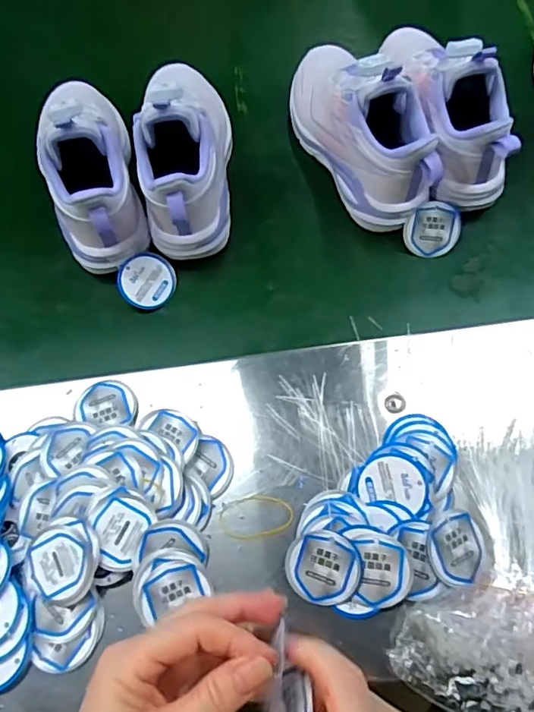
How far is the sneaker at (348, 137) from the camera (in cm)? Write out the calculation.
Opposite edges: (310, 49), (419, 206)
Real span across the line of sight ≈ 17.5 cm
Apparent span = √((419 − 310)² + (206 − 49)²) = 191 px
Focal length ≈ 540 px
Depth = focal length × real span ÷ apparent span = 540 × 17.5 ÷ 191 = 49.5 cm
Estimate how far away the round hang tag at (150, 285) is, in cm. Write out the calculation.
Opposite edges: (116, 282), (176, 282)
Real span across the line of sight ≈ 5.4 cm
Apparent span = 176 − 116 = 60 px
Depth = focal length × real span ÷ apparent span = 540 × 5.4 ÷ 60 = 48.6 cm
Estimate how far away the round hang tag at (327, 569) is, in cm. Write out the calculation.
Opposite edges: (284, 569), (361, 569)
Real span across the line of sight ≈ 5.2 cm
Apparent span = 361 − 284 = 77 px
Depth = focal length × real span ÷ apparent span = 540 × 5.2 ÷ 77 = 36.5 cm
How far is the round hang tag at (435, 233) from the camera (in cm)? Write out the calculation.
Opposite edges: (402, 230), (461, 230)
Real span across the line of sight ≈ 5.3 cm
Apparent span = 461 − 402 = 59 px
Depth = focal length × real span ÷ apparent span = 540 × 5.3 ÷ 59 = 48.5 cm
